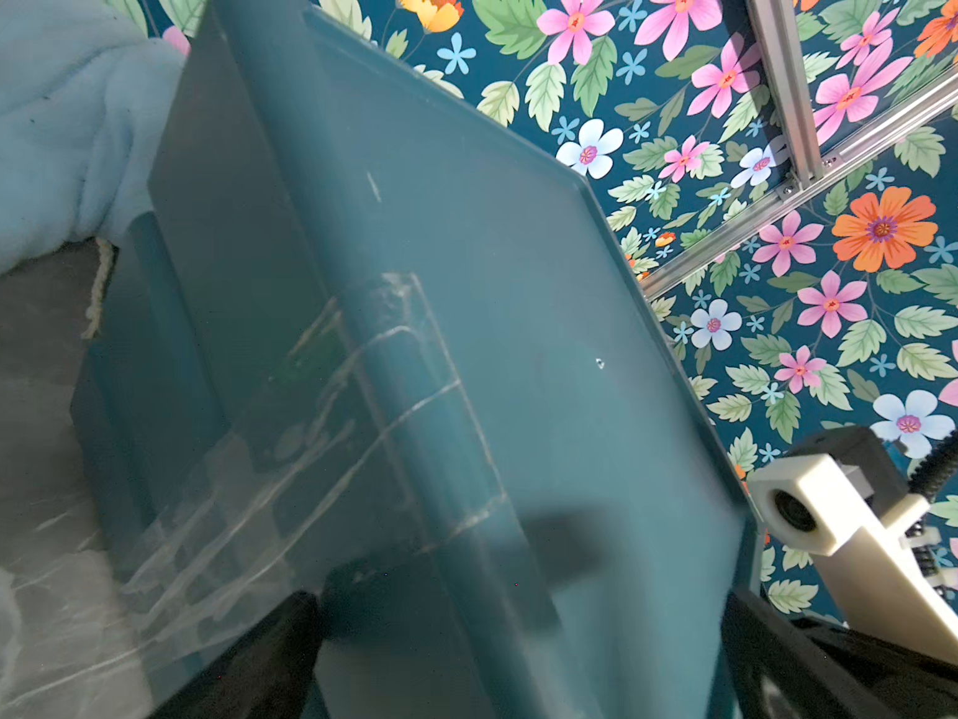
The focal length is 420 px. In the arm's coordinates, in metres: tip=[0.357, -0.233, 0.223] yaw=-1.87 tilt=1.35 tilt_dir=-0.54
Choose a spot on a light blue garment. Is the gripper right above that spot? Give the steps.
Light blue garment: at (63, 81)
Spot straight below the gripper: (530, 610)
Offset right in the picture: about -0.189 m
Offset up in the picture: about 0.192 m
Picture right, in the arm's axes = (cos(yaw), sin(yaw)) = (cos(-1.87), sin(-1.87)) = (-0.295, -0.956)
Picture up, in the arm's axes = (-sin(yaw), cos(yaw)) = (0.956, -0.295)
Move = offset right * picture right + offset up * picture up = -0.189 * (-0.295, -0.956) + 0.192 * (0.956, -0.295) = (0.239, 0.124) m
Goal = tip + move = (0.357, -0.233) + (0.239, 0.124) = (0.596, -0.109) m
Distance to move = sqrt(0.239^2 + 0.124^2) = 0.269 m
Lined up (within 0.02 m)? 0.269 >= 0.02, so no
